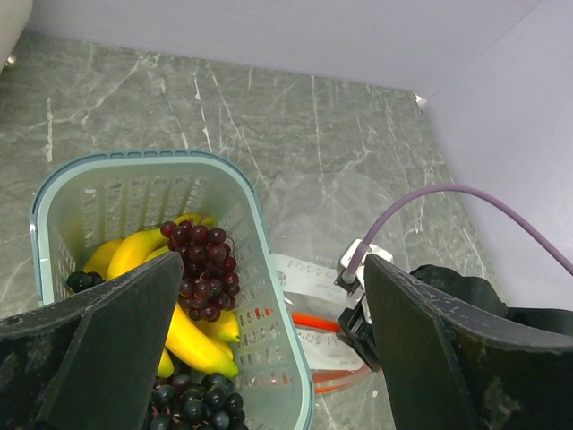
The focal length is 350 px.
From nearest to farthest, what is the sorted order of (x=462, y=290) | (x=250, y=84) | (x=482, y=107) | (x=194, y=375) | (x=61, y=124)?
(x=462, y=290) < (x=194, y=375) < (x=61, y=124) < (x=250, y=84) < (x=482, y=107)

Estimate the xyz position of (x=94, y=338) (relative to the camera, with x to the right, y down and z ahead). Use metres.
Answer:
(-0.048, 0.030, 0.087)

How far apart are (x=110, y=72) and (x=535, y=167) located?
846mm

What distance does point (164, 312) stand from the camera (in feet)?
0.447

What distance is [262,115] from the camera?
2.174 ft

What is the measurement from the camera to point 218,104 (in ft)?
2.050

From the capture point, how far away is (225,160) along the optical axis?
373 millimetres

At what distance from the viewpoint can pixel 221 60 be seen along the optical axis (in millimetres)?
672

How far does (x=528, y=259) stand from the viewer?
2.520ft

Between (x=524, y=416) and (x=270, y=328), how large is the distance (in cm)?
31.3

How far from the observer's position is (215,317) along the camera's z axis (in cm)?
37.3

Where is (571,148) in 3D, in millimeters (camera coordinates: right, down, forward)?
(567, -137, 687)

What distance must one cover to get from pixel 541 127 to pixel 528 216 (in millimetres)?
189

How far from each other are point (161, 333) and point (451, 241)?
0.751 meters

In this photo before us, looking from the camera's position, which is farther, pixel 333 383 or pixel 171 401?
pixel 333 383

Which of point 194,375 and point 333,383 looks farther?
point 333,383

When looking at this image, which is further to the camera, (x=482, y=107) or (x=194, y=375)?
(x=482, y=107)

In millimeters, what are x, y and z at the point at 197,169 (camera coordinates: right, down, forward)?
(-91, -49, 364)

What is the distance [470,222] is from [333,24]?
537mm

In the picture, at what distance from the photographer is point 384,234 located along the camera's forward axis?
26.76 inches

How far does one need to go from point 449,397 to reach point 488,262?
82.7 centimetres

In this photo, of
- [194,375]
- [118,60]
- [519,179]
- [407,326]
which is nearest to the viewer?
[407,326]

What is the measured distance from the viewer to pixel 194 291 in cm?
33.9
